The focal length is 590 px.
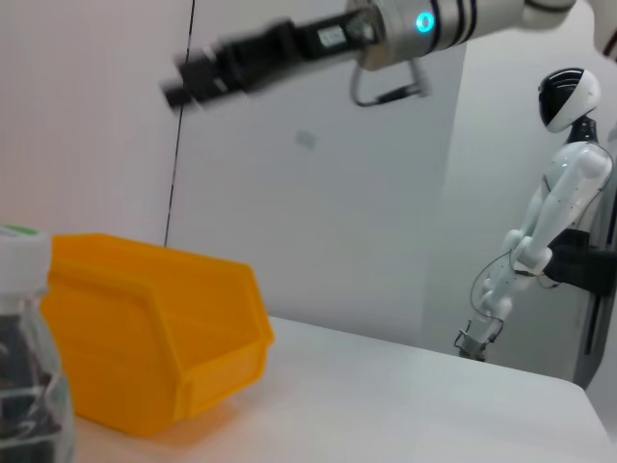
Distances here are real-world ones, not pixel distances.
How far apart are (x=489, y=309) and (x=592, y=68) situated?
3.147ft

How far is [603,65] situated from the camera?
205.9cm

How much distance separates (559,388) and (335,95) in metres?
0.475

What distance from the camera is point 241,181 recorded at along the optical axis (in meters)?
0.866

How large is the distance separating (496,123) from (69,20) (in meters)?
1.835

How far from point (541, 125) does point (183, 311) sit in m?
1.920

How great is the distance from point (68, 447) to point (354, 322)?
0.652m

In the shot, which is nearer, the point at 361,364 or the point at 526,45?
the point at 361,364

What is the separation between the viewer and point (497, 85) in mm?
2168

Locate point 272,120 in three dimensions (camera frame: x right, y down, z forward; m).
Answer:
(-0.043, -0.165, 0.851)

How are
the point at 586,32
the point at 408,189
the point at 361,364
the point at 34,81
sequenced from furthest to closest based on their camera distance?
the point at 586,32 > the point at 408,189 > the point at 361,364 > the point at 34,81

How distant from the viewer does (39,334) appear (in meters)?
0.198

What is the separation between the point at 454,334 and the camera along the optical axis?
2265mm

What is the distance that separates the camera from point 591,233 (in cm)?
192.1

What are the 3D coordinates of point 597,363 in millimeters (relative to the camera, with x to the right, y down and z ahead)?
(907, 398, 1825)

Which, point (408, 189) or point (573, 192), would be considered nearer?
point (408, 189)

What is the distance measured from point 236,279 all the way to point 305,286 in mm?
331

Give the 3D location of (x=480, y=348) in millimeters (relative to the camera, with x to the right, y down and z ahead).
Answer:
(561, 361, 1857)

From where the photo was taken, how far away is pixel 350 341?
2.505 feet

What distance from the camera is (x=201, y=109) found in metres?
0.871

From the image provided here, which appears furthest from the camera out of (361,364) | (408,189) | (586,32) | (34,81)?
(586,32)

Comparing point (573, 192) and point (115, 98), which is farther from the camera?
point (573, 192)

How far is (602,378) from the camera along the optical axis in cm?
180.5
